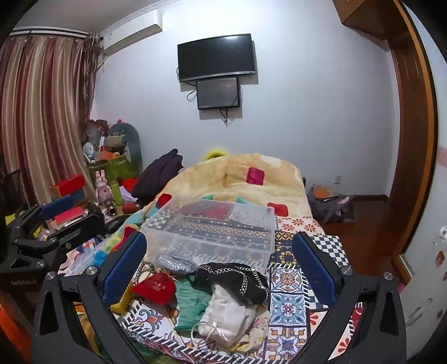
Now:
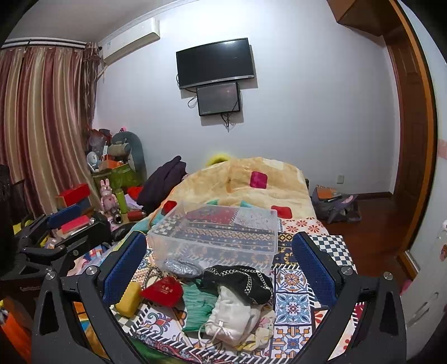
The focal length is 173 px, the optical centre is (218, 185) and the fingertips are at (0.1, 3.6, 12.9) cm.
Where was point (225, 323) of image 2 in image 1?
[219, 324]
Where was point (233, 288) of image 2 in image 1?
[228, 287]
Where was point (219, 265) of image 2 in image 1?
[213, 263]
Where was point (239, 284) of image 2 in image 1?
[235, 283]
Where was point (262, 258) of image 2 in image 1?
[257, 256]
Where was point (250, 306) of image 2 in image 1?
[245, 306]
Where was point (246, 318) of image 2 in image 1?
[241, 319]
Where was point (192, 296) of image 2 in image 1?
[185, 293]
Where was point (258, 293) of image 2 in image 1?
[254, 293]
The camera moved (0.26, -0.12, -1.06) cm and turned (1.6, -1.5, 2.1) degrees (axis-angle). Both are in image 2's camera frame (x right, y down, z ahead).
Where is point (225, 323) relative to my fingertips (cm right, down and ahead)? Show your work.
In image 1: (219, 324)
Lens distortion: too large to triangulate
Depth by eye ≈ 16.5 cm
Right of the camera ≈ 0.9 cm
Down from the camera ≈ 17.2 cm
Offset = (right, down, depth) - fingertips = (0.9, 17.2, 16.5) - (0.1, 3.6, 12.9) = (0.8, 13.6, 3.6) cm
Between the fingers? no
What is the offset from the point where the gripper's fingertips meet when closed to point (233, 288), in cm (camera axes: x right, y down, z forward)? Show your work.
In image 1: (228, 287)
Lens distortion: too large to triangulate
Depth by eye ≈ 20.9 cm
Right of the camera ≈ 2.0 cm
Down from the camera ≈ 14.1 cm
Offset = (right, down, depth) - fingertips = (2.0, 14.1, 20.9) - (0.1, 3.6, 12.9) = (1.9, 10.5, 8.0) cm
Between the fingers? no
